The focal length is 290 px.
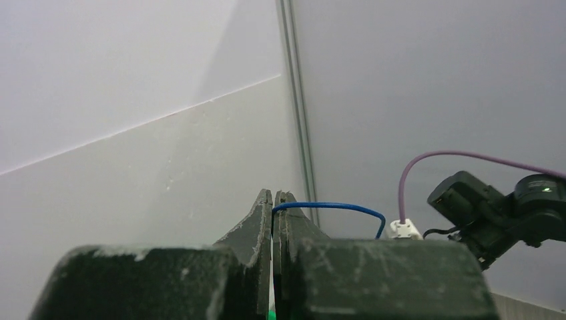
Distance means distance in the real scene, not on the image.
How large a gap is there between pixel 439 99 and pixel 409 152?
0.497 ft

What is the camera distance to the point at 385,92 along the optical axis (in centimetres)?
71.7

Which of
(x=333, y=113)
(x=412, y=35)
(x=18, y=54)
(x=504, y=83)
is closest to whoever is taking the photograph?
(x=18, y=54)

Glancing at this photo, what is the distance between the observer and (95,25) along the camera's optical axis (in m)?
0.404

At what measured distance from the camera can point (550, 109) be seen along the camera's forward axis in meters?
0.560

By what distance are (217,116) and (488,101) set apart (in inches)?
22.74

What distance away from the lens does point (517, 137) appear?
60.7 centimetres

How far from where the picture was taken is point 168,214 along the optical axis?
1.750 ft

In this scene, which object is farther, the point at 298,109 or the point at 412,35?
the point at 298,109

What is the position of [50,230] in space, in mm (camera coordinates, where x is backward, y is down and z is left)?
(-385, 94, 314)

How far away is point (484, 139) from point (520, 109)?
8.7cm

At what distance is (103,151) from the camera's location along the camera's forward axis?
1.412 feet

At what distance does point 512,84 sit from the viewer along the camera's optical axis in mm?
576

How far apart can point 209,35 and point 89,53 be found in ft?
0.753

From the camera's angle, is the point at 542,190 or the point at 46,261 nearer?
the point at 542,190

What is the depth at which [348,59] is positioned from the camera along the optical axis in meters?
0.736

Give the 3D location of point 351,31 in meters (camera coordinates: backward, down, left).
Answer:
(-0.704, -0.319, -0.168)
